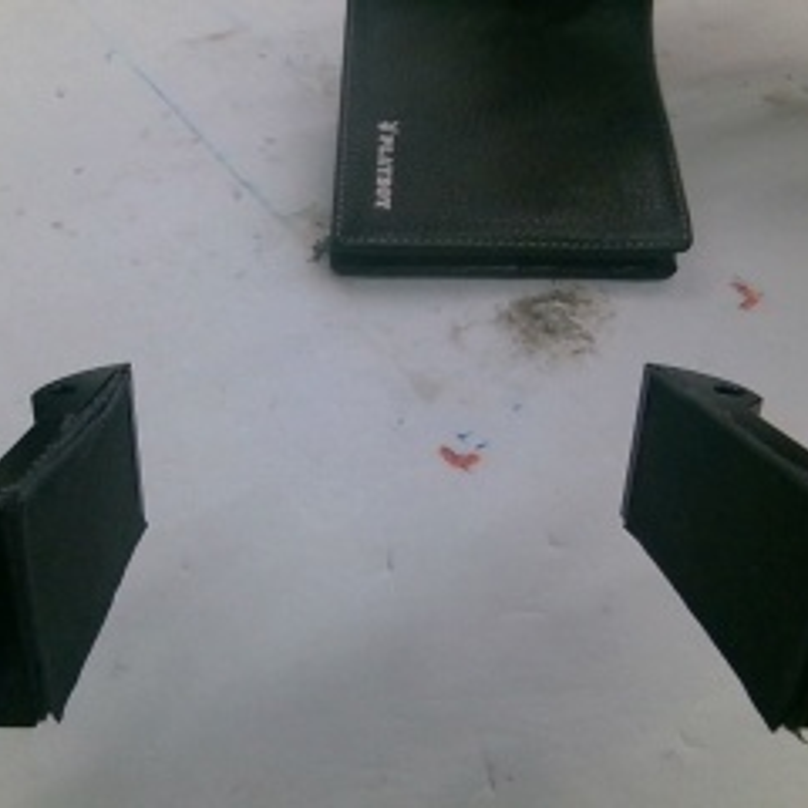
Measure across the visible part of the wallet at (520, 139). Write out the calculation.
Physical span ≈ 9.8 cm
Edges: (338, 139), (671, 139)
Apparent span = 671 − 338 = 333 px
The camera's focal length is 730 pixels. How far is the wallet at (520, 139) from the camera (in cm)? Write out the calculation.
Distance from the camera = focal length × physical span ÷ apparent span = 730 × 9.8 ÷ 333 = 21.5 cm
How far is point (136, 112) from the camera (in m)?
0.277
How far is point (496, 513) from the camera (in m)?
0.159
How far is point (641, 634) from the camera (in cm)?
14.0
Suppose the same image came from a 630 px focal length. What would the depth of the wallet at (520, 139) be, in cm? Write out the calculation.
Distance from the camera = focal length × physical span ÷ apparent span = 630 × 9.8 ÷ 333 = 18.5 cm
